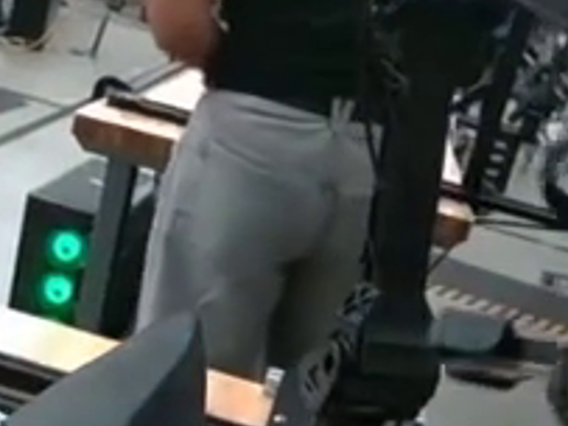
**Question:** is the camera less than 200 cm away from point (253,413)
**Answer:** yes

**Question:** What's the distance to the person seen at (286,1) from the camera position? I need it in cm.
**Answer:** roughly 100.5 cm

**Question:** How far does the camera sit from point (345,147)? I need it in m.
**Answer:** roughly 1.042 m

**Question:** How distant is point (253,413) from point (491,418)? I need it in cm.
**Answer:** roughly 213.7 cm

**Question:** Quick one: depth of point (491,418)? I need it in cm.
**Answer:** roughly 277.8 cm

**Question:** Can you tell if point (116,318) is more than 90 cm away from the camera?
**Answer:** yes

